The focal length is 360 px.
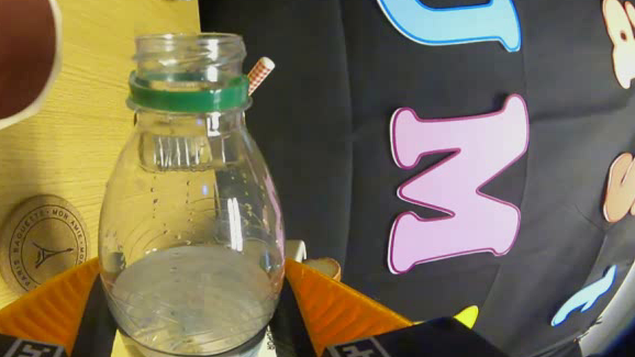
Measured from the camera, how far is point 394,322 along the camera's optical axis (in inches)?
4.03

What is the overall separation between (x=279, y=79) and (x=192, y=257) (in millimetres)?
555

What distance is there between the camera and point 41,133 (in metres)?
0.225

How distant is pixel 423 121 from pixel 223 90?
576 millimetres

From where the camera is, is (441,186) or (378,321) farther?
(441,186)

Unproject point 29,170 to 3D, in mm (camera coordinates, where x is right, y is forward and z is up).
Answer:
(-214, 209, -3)

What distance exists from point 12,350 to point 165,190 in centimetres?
6.6

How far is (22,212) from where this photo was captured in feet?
0.637

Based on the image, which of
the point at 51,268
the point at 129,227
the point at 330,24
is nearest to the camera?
the point at 129,227

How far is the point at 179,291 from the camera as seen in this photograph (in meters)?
0.093

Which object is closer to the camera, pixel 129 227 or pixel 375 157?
pixel 129 227

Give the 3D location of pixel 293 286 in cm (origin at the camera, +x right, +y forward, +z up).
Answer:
(-0.6, 12.6, -4.5)

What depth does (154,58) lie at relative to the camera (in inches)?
3.00

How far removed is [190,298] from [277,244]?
32 mm

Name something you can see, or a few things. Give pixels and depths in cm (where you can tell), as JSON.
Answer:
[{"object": "clear plastic bottle", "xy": [191, 207]}, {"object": "round brown coaster", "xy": [41, 243], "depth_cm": 20.9}]

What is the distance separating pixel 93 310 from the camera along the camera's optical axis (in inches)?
3.58

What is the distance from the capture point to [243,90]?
0.296 feet

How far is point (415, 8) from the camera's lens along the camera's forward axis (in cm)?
56.7
